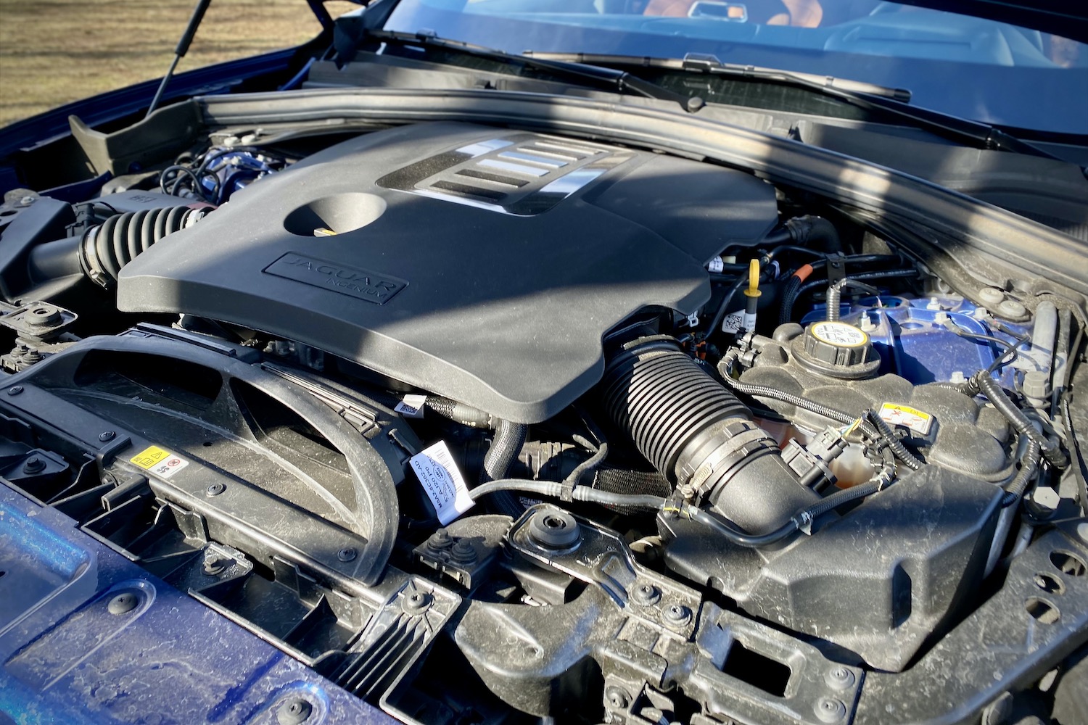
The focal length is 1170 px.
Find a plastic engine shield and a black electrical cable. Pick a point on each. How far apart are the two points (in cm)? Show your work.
Plastic engine shield: at (460, 259), depth ≈ 118.5 cm
Black electrical cable: at (827, 412), depth ≈ 114.7 cm
Offset across the image ≈ 39.3 cm
Depth offset = 118.5 - 114.7 = 3.8 cm
Total distance = sqrt(offset across the image^2 + depth offset^2) = sqrt(39.3^2 + 3.8^2) = 39.5 cm
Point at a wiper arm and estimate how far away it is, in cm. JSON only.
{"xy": [840, 91], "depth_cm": 151.7}
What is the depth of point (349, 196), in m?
1.324
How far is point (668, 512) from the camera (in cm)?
105.4
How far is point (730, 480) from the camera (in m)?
1.053
